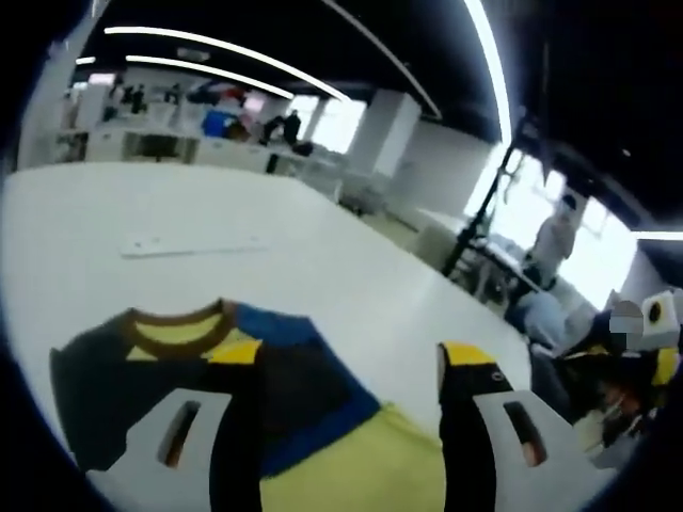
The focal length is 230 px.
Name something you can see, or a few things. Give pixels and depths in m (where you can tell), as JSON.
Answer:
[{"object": "thin white strip", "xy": [192, 244], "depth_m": 0.311}, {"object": "T-shirt", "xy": [288, 394], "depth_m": 0.174}, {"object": "person", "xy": [555, 240]}, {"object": "white table", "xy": [320, 244], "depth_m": 0.521}]

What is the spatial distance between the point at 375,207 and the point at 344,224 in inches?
102.93

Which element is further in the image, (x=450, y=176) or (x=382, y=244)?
(x=450, y=176)

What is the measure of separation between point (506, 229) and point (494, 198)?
3.949 m

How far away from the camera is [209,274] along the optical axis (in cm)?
27.7

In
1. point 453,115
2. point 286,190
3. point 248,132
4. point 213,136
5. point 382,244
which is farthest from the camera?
point 453,115

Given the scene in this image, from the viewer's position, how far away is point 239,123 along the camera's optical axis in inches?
72.35

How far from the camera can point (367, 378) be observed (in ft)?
0.773

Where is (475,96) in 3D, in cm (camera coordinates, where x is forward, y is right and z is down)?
(275.6, 210.6, -256.9)

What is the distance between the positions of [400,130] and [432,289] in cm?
430.5

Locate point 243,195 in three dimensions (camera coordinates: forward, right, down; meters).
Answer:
(0.604, -0.315, -0.156)

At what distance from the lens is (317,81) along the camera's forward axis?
14.700 feet

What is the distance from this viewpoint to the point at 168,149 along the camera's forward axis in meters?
2.032

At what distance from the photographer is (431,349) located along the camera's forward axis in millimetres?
325

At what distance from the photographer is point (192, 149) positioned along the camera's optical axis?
5.606 feet

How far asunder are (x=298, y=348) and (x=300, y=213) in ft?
1.568

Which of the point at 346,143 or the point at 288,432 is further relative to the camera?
the point at 346,143

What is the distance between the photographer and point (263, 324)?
0.792 ft
